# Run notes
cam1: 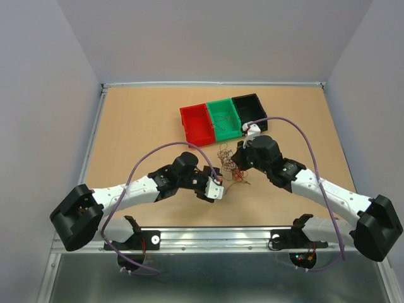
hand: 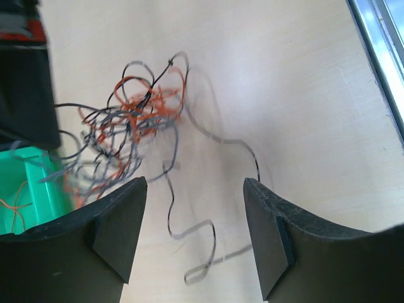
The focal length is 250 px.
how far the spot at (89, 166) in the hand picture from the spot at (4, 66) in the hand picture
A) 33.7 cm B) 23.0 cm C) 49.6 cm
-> B)
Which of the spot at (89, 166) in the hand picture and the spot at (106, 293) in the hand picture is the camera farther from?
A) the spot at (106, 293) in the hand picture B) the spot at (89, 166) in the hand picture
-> B)
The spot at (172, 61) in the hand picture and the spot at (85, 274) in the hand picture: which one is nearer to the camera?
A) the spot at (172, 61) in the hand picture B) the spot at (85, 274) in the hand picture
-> B)
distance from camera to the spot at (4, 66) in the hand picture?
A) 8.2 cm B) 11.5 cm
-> B)
